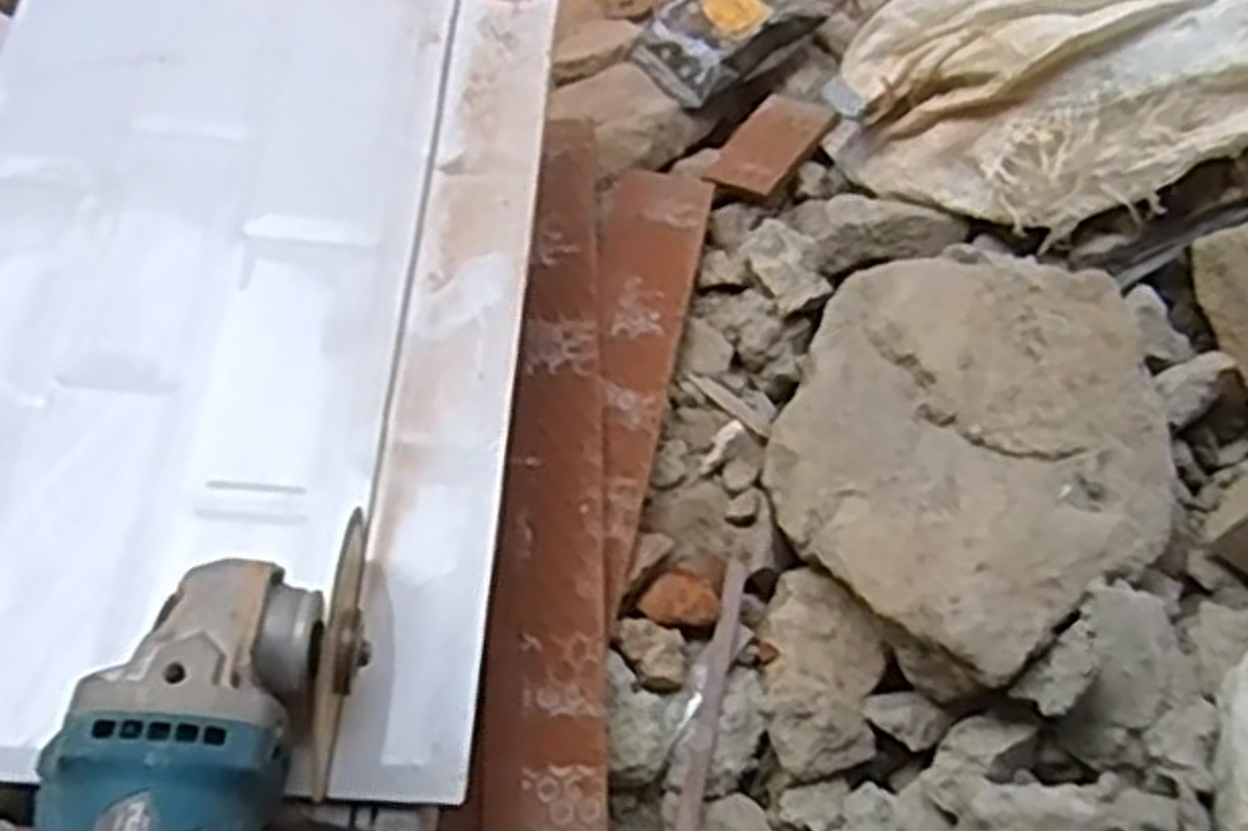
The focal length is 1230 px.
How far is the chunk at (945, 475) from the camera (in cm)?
55.3
